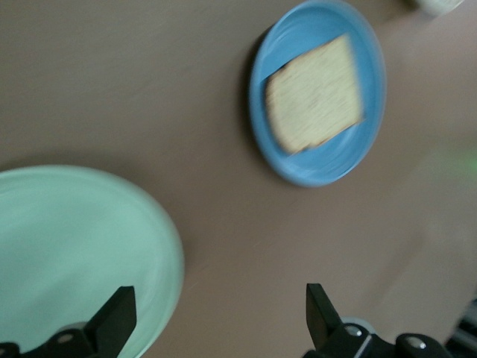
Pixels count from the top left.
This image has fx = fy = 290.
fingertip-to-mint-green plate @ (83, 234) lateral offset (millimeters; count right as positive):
-121
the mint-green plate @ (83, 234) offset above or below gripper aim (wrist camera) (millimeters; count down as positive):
-12
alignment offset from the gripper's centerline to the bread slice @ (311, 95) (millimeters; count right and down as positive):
88, -144
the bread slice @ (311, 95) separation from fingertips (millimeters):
237
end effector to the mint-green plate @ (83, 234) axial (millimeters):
77
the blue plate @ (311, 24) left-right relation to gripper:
right
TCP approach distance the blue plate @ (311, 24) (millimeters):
177
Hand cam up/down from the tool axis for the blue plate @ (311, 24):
up
